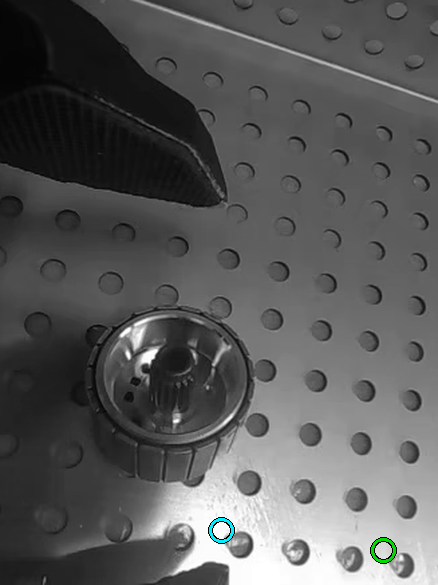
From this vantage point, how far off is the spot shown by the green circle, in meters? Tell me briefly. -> 0.130 m or so.
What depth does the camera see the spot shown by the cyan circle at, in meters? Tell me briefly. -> About 0.125 m.
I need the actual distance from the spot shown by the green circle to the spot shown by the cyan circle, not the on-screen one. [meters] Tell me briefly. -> That's roughly 0.044 m.
